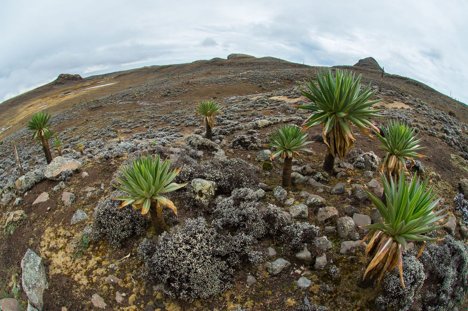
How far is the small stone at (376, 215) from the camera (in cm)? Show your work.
Opposite edges: (374, 207), (374, 223)
Actual size: about 34.7 cm
Size in the image = 223 - 207 = 16 px
Focal length: about 240 px
Depth = focal length * actual size / size in the image = 240 * 34.7 / 16 = 520.5 cm
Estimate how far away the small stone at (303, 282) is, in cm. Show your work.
Opposite edges: (298, 279), (309, 286)
Actual size: about 21.9 cm
Size in the image = sqrt((309 - 298)^2 + (286 - 279)^2) = 13 px
Depth = focal length * actual size / size in the image = 240 * 21.9 / 13 = 404.3 cm
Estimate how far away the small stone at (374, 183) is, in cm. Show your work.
Opposite edges: (371, 179), (379, 187)
Actual size: about 30.0 cm
Size in the image = sqrt((379 - 371)^2 + (187 - 179)^2) = 11 px
Depth = focal length * actual size / size in the image = 240 * 30.0 / 11 = 654.5 cm
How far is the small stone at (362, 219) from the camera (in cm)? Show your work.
Opposite edges: (352, 219), (371, 221)
Actual size: about 38.8 cm
Size in the image = sqrt((371 - 352)^2 + (221 - 219)^2) = 19 px
Depth = focal length * actual size / size in the image = 240 * 38.8 / 19 = 490.1 cm
